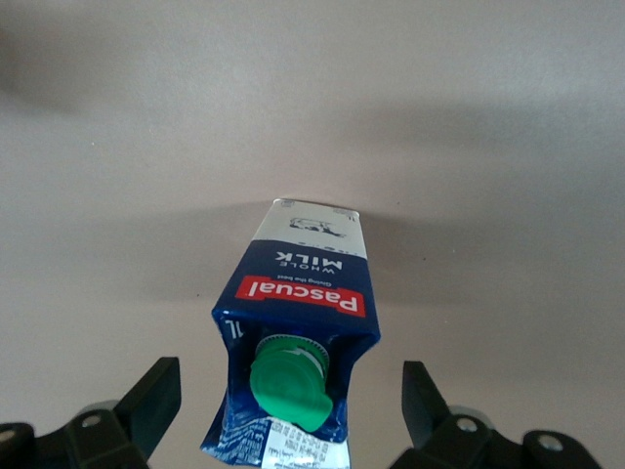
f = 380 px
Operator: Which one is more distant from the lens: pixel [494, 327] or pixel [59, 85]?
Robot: Farther: pixel [494, 327]
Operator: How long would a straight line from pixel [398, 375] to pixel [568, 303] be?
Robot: I get 17.4 centimeters.
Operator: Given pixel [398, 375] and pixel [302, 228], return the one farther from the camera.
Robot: Pixel [398, 375], by depth.
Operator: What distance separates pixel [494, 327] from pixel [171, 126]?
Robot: That's roughly 34.3 centimeters.
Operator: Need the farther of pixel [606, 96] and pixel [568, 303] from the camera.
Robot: Pixel [568, 303] is more distant.
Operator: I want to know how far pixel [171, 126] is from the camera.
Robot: I'd say 30.9 centimeters.
